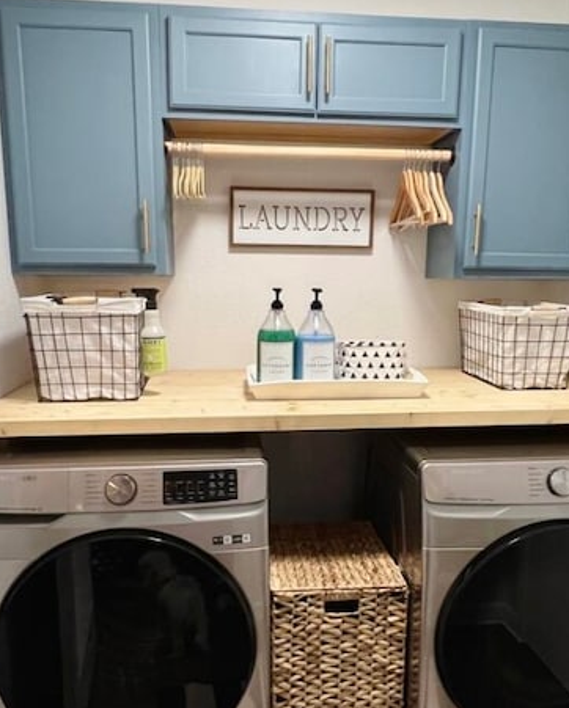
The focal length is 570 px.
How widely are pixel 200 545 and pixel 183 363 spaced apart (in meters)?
0.90

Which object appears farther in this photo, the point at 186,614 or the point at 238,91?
the point at 238,91

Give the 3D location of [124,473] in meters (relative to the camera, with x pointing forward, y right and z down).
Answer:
(1.40, -0.39, 0.29)

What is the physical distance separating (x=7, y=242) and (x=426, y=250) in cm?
145

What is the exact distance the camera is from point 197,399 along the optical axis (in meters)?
1.65

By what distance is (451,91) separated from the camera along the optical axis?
1792 mm

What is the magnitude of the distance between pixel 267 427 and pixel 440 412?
0.47 meters

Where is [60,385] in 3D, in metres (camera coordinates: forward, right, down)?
(1.59, -0.62, 0.09)

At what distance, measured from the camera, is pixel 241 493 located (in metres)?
1.43

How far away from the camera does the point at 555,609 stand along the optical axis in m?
1.48

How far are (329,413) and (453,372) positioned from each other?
79 centimetres

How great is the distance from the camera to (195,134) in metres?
2.01

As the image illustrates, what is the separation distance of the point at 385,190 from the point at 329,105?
0.45m

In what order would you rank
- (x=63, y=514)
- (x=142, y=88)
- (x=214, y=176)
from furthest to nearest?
(x=214, y=176)
(x=142, y=88)
(x=63, y=514)

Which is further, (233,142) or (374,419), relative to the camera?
(233,142)

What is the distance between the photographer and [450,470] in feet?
4.74

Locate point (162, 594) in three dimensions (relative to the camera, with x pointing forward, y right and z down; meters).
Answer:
(1.42, -0.30, 0.60)

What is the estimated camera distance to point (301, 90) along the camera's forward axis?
5.83ft

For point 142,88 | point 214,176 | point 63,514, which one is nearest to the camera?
point 63,514

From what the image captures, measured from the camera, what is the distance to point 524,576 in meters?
1.46

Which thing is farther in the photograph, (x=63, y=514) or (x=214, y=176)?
(x=214, y=176)

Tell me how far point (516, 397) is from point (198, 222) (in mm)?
1255

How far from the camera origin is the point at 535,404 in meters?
1.60
